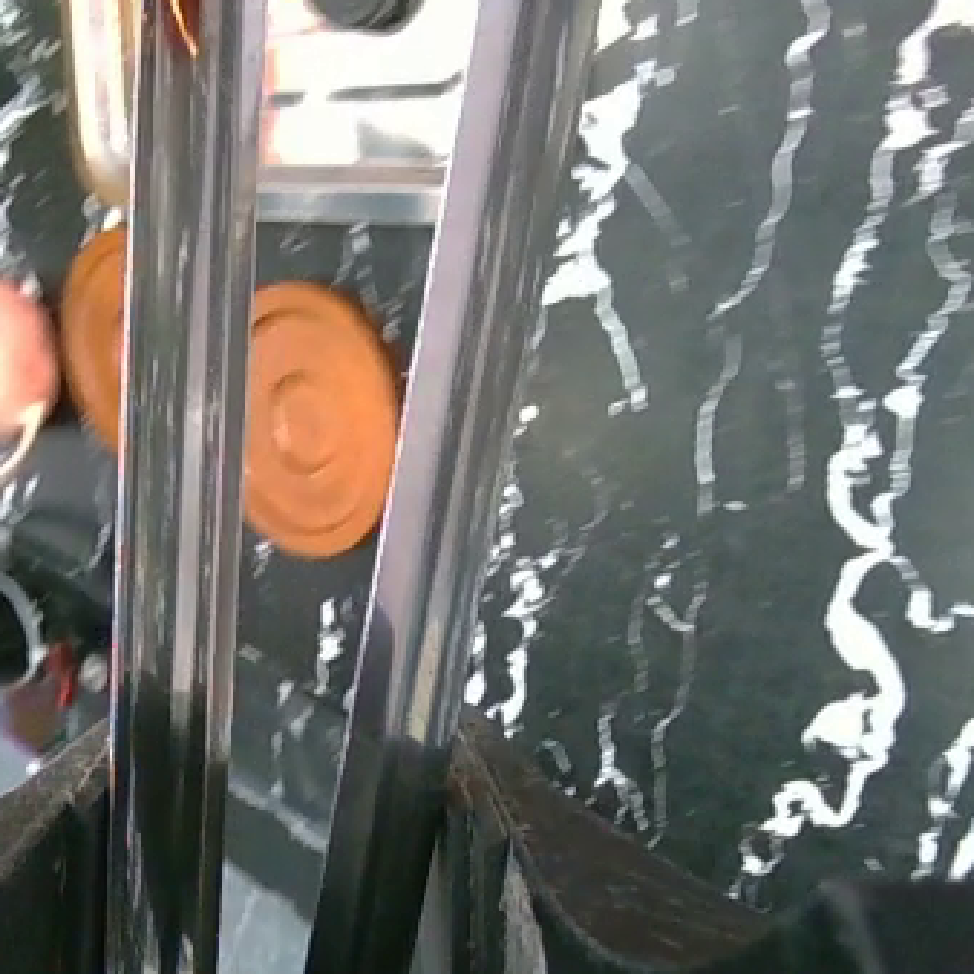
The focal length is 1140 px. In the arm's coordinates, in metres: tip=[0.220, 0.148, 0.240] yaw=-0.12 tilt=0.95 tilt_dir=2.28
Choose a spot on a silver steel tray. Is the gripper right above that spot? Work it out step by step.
Silver steel tray: pixel (358, 102)
Going straight down, the gripper lands at: (911, 481)
Gap right in the image ≈ -0.204 m
Gap up in the image ≈ 0.108 m
Image right, in the arm's axes = (cos(yaw), sin(yaw)) = (cos(-0.12), sin(-0.12)) = (0.993, -0.120)
Image up, in the arm's axes = (-sin(yaw), cos(yaw)) = (0.120, 0.993)
Move = gap right · image right + gap up · image up = -0.204 · (0.993, -0.120) + 0.108 · (0.120, 0.993) = (-0.190, 0.132) m
New position = tip + move = (0.220, 0.148) + (-0.190, 0.132) = (0.030, 0.280) m
Length of the move = √((-0.190)² + 0.132²) = 0.231 m
Lined up (within 0.02 m)? 0.231 ≥ 0.02, so no
